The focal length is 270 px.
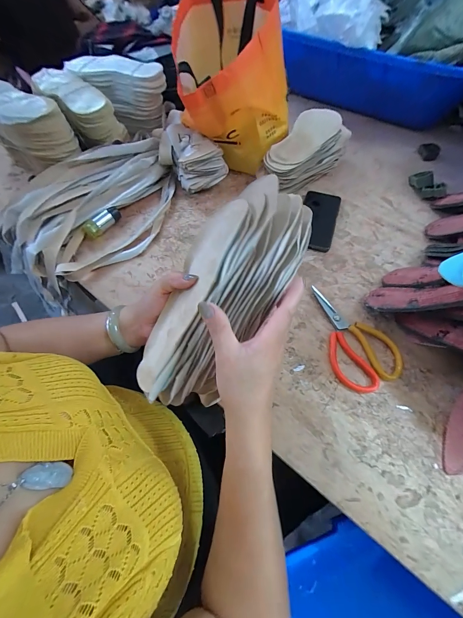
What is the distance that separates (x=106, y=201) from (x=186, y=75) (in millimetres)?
282

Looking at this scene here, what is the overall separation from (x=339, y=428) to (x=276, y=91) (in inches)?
22.61

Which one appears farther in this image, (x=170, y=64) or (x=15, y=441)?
(x=170, y=64)

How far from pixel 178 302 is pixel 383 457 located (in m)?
0.344

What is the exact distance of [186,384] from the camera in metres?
0.308

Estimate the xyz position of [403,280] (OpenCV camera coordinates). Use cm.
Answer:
(29.3, -4.8, 46.5)

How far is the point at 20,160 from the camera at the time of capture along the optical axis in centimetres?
67.0

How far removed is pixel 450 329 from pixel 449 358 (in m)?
0.062

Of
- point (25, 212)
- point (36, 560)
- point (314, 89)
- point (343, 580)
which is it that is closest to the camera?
point (36, 560)

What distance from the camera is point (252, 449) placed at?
26.0 cm

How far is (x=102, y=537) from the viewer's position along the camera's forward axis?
0.192 meters

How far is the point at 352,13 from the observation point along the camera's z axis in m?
0.602

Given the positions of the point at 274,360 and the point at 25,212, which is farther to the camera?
the point at 25,212

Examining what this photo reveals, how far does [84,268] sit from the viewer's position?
20.37 inches

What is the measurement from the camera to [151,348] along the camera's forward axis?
1.143ft

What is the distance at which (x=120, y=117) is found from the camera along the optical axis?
2.380 feet

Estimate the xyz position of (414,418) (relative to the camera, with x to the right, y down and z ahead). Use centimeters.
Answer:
(26.4, 15.8, 39.5)

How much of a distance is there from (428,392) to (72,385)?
48.0cm

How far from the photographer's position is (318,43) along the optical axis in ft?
2.284

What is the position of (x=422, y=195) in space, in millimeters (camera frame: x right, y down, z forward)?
(433, -258, 621)

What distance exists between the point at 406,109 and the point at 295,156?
0.445m

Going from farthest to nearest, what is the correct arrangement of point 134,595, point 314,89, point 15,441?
point 314,89
point 15,441
point 134,595

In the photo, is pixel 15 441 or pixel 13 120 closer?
pixel 15 441
